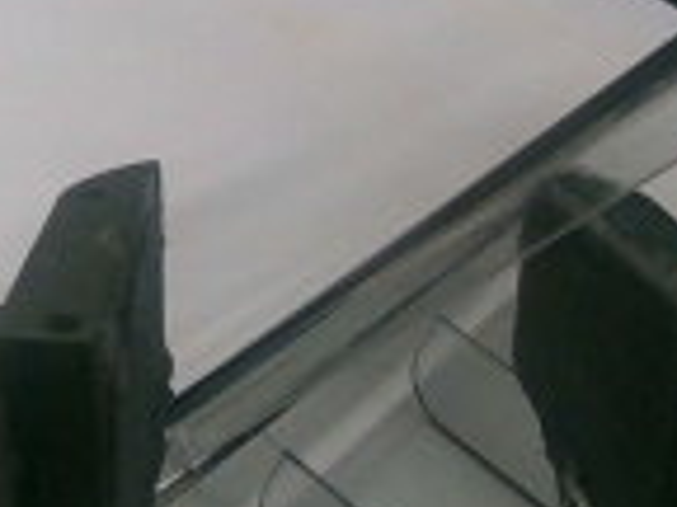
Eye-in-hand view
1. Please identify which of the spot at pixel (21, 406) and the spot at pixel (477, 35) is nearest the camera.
The spot at pixel (21, 406)
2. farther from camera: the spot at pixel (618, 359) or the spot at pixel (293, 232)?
The spot at pixel (293, 232)
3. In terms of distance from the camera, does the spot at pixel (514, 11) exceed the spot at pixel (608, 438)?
Yes
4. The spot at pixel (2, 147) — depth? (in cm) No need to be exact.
25 centimetres
